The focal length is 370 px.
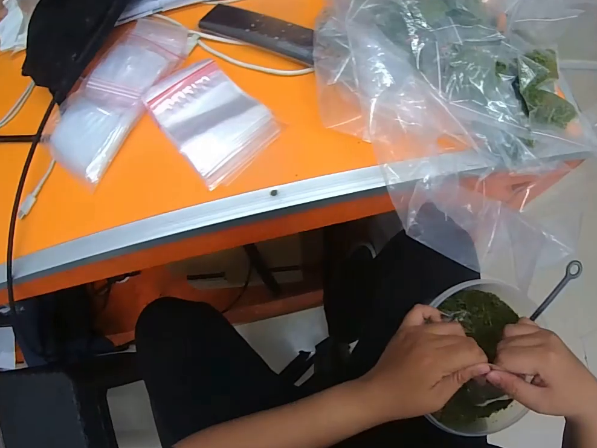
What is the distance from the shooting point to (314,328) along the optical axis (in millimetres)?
1214

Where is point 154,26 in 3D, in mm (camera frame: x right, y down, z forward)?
(-156, -203, 326)

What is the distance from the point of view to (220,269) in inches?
29.76

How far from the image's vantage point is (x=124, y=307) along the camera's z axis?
0.934 meters

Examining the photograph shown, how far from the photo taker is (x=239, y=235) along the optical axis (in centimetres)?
31.8

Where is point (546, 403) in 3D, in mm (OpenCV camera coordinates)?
(202, 151, 231)

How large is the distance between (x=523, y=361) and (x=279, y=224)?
24.0 centimetres

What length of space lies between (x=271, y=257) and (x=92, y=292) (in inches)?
22.94

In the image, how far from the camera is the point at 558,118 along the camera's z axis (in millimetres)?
252

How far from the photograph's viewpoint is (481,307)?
39.9 centimetres

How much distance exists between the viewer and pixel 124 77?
0.297 m

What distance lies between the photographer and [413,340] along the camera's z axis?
0.300 m

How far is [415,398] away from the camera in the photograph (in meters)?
0.278

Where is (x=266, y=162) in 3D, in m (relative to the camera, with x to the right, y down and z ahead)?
(-0.025, -0.048, 0.286)
